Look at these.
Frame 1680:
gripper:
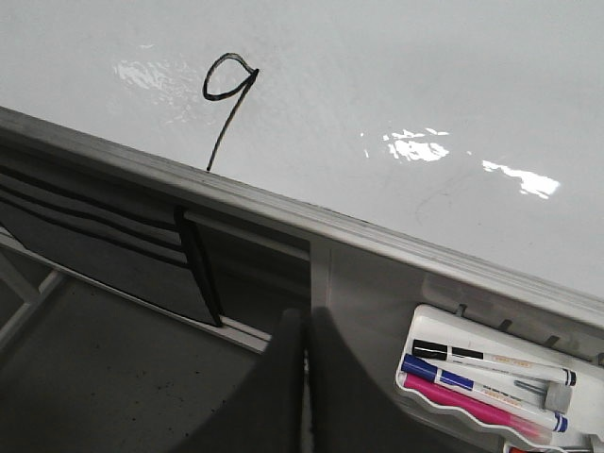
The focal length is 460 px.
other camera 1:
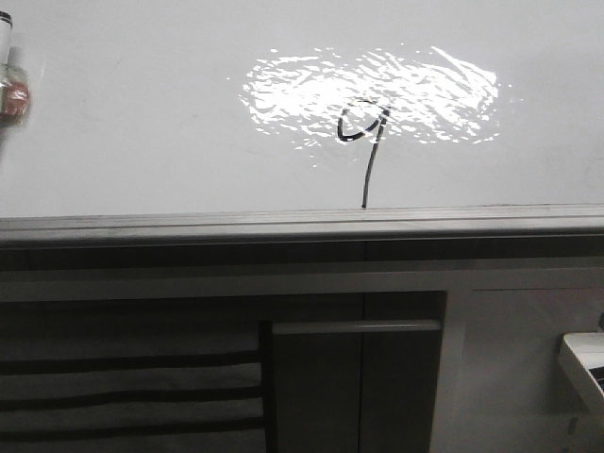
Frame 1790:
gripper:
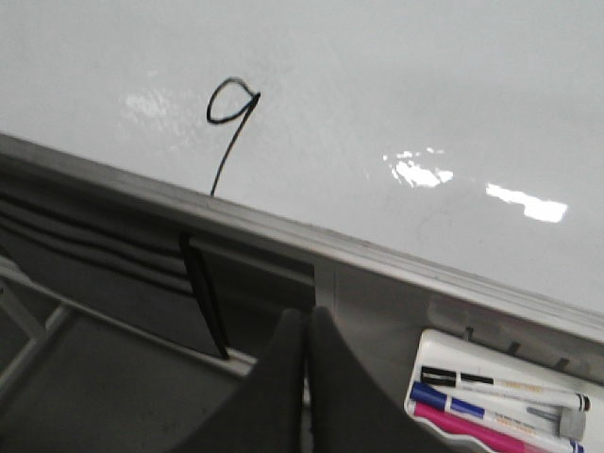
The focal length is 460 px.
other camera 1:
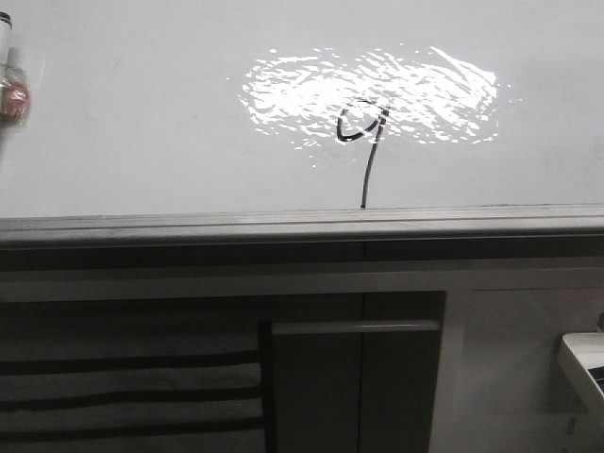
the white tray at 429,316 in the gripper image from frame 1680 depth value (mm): 446
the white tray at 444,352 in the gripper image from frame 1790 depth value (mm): 440
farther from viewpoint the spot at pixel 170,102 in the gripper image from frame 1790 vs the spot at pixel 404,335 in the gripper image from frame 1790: spot at pixel 404,335 in the gripper image from frame 1790
